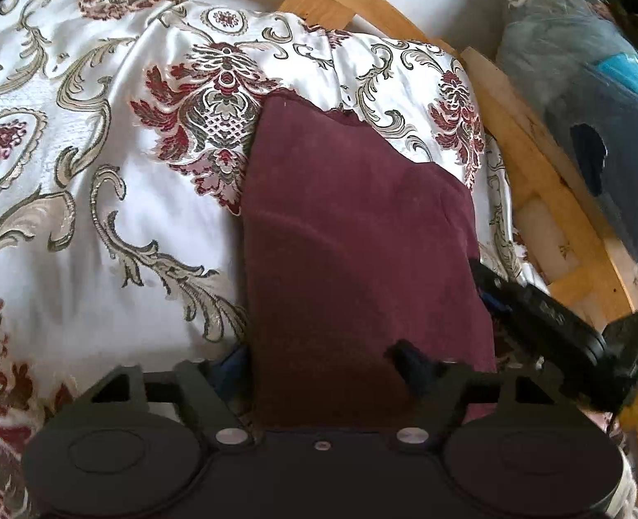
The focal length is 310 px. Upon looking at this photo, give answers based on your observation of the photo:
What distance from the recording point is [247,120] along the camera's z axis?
0.243m

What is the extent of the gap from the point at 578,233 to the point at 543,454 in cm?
51.8

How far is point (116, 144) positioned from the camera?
0.165 metres

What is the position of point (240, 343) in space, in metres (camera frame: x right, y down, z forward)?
(-0.048, 0.051, 0.179)

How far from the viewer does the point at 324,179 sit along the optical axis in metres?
0.225

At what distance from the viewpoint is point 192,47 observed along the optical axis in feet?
0.766

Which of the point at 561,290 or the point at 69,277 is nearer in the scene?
the point at 69,277

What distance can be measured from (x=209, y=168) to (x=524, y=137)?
536mm

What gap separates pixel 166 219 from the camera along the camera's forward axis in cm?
18.5

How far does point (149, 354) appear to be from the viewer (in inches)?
5.64

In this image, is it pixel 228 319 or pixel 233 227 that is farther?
pixel 233 227

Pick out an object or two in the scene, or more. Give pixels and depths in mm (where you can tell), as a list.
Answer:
- patterned bedspread [113,219]: 156 mm
- maroon cloth [352,244]

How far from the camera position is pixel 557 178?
40.0cm

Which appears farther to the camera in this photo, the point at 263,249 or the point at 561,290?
the point at 561,290

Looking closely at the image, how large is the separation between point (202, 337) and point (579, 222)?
1.813ft

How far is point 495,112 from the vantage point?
1.600ft

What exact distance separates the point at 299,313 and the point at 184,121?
176 mm

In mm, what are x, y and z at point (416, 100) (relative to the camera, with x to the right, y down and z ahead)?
(134, -222, 375)
